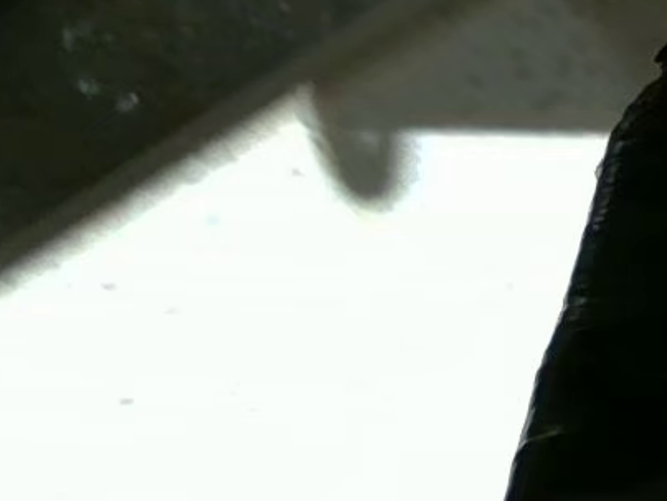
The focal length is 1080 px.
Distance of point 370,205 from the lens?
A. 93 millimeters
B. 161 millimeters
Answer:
B
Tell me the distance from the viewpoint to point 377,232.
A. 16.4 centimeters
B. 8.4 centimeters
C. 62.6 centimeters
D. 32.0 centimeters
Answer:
A
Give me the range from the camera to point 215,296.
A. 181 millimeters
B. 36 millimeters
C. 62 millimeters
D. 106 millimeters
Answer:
A
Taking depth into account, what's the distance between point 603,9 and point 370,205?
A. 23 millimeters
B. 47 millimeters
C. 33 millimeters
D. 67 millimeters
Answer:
B
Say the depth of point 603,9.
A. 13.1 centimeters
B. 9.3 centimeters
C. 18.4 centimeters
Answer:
A
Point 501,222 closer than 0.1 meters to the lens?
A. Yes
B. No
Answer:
B
